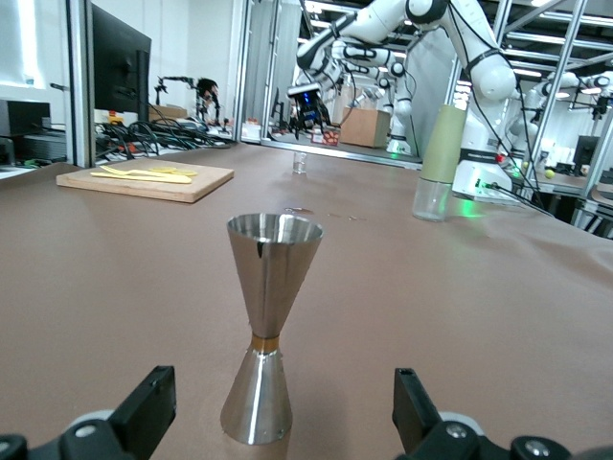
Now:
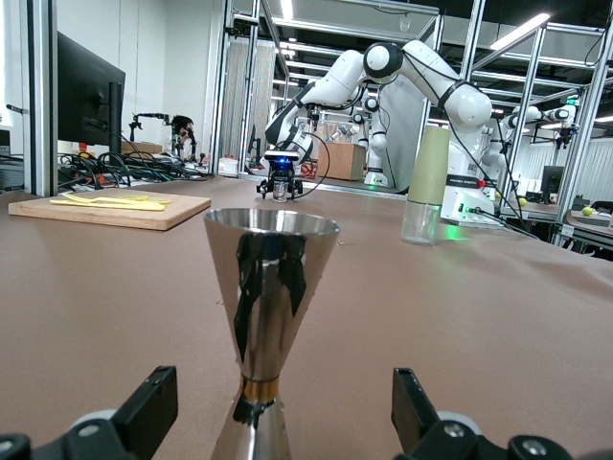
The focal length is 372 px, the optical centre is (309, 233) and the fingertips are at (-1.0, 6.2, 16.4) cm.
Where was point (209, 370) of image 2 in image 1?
[230, 328]
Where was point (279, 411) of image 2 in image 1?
[279, 359]
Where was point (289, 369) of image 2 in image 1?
[291, 331]
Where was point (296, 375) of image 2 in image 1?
[297, 337]
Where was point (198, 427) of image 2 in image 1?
[222, 369]
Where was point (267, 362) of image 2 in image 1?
[271, 325]
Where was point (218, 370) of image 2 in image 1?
[237, 328]
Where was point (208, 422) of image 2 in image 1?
[229, 366]
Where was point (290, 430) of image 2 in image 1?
[289, 374]
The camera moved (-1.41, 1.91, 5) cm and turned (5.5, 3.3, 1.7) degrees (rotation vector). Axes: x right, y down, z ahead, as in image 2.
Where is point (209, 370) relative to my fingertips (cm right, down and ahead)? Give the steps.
In image 1: (230, 328)
Lens distortion: small
With the camera's turn undone = (230, 328) rotated by (-5.5, -3.3, -1.7) degrees = (208, 372)
Shift in y = 372 − 370 = 2 px, too small to triangulate
Estimated depth ≈ 23.0 cm
Right of the camera = (x − centre x) × depth ÷ focal length = (209 − 309) × 23.0 ÷ 372 = -6.2 cm
Down from the camera = (y − centre y) × depth ÷ focal length = (370 − 233) × 23.0 ÷ 372 = 8.5 cm
Offset = (right, down, depth) − fingertips = (-6.2, 8.5, 23.0) − (-1.0, 6.2, 16.4) = (-5.2, 2.3, 6.6) cm
Between the fingers? no
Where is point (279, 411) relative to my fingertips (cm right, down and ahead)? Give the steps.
In image 1: (279, 359)
Lens distortion: small
With the camera's turn undone = (279, 359) rotated by (-5.5, -3.3, -1.7) degrees = (260, 402)
Shift in x = 260 − 279 = -19 px
Pixels from centre = 260 − 309 = -49 px
Depth = (focal length × move right − pixels from centre × move ahead) ÷ shift = (372 × (-1.41) − (-49) × 5) ÷ (-19) = (-524.52 − (-245)) ÷ (-19) = -279.52 ÷ (-19) = 14.7 cm
Right of the camera = (x − centre x) × depth ÷ focal length = (279 − 309) × 14.7 ÷ 372 = -1.2 cm
Down from the camera = (y − centre y) × depth ÷ focal length = (411 − 233) × 14.7 ÷ 372 = 7.0 cm
Offset = (right, down, depth) − fingertips = (-1.2, 7.0, 14.7) − (-1.0, 6.2, 16.4) = (-0.2, 0.8, -1.7) cm
Between the fingers? yes
